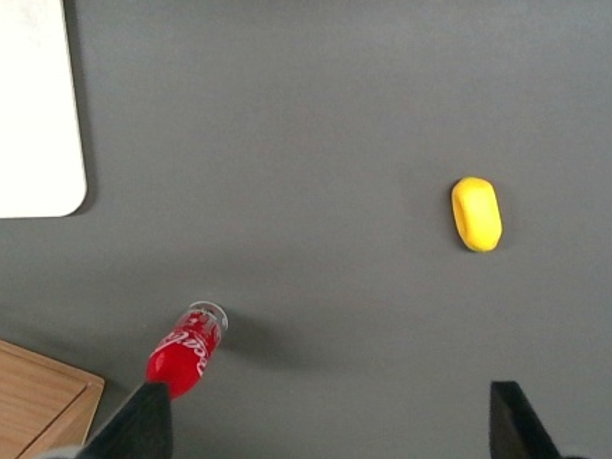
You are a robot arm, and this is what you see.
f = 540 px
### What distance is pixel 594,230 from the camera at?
approx. 58.7 centimeters

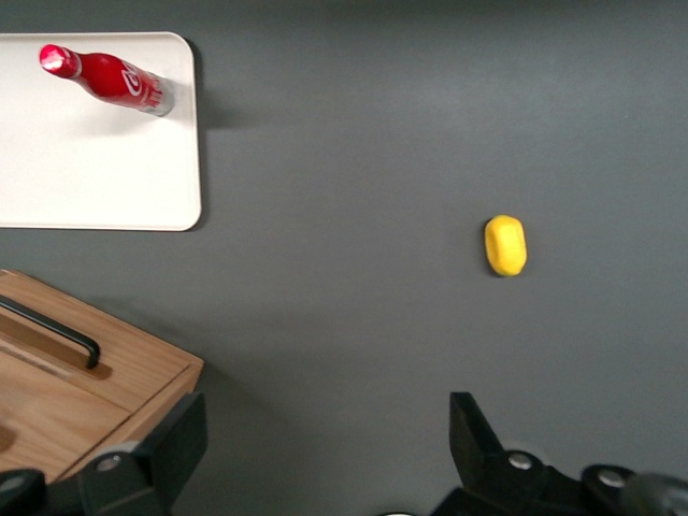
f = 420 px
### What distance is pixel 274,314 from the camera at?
approx. 61.9 centimeters

